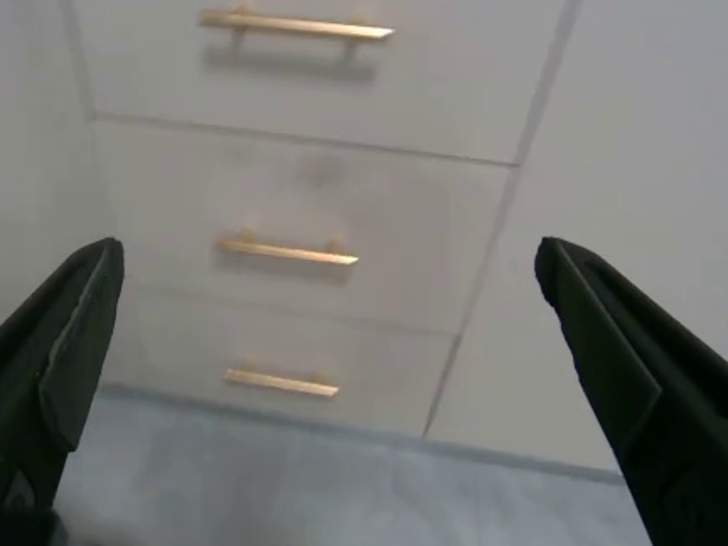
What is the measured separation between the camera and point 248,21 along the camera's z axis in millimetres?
408

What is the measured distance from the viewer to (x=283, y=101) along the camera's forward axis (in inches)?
18.23

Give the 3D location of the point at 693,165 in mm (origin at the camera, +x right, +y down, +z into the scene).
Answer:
(268, -88, 487)

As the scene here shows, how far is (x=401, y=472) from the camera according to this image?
0.816 m

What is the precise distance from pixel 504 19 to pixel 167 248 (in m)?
0.389

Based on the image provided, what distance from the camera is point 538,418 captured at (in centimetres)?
72.7

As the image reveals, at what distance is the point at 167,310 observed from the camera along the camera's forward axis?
0.642m

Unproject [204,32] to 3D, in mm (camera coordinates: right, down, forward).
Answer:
(-128, -194, 427)

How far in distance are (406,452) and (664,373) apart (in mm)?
788

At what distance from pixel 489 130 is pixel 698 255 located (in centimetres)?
23.7

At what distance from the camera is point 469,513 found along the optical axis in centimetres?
79.1

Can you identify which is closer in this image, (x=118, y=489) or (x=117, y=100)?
(x=117, y=100)

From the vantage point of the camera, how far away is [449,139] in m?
0.480

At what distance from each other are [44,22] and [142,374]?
1.534ft

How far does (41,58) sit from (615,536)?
0.901m

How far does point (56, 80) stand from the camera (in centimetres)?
45.7

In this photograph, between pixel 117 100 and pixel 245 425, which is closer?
pixel 117 100

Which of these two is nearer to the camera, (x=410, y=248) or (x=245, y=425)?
(x=410, y=248)

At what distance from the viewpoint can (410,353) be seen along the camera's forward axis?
2.164 ft

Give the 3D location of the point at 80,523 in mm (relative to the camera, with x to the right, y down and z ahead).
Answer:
(-381, 338, 700)

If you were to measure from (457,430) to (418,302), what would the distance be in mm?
243
